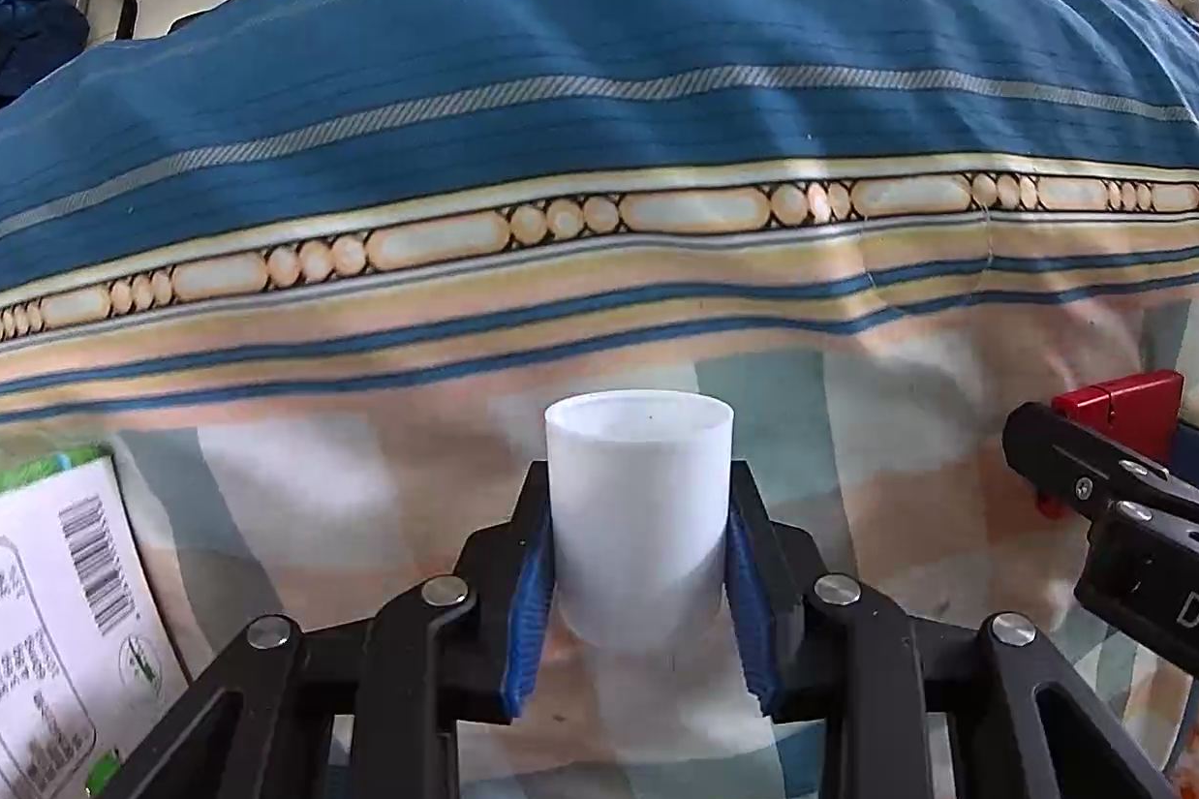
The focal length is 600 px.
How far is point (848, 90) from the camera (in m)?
0.115
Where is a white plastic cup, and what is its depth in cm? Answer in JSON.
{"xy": [638, 461], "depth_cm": 8.6}
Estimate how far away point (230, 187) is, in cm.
10.7
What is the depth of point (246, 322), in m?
0.112
